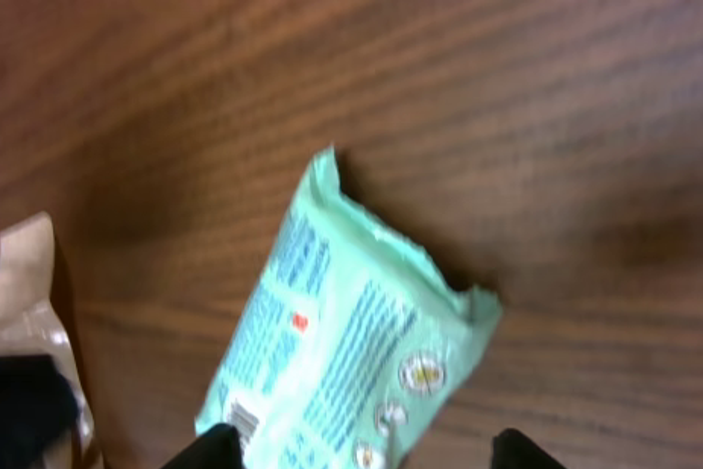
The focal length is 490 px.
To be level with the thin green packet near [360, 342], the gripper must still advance 2 inches.
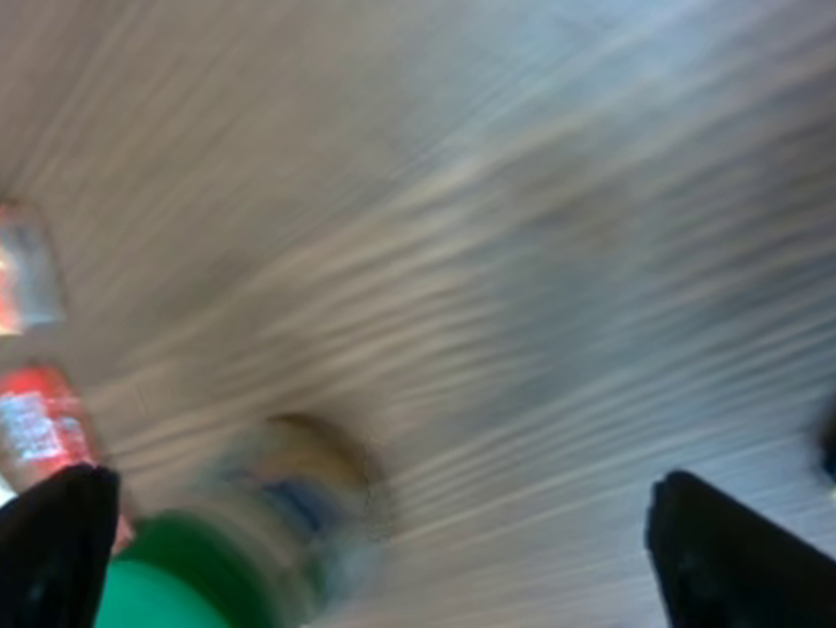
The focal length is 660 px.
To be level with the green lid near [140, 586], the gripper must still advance 2 inches.
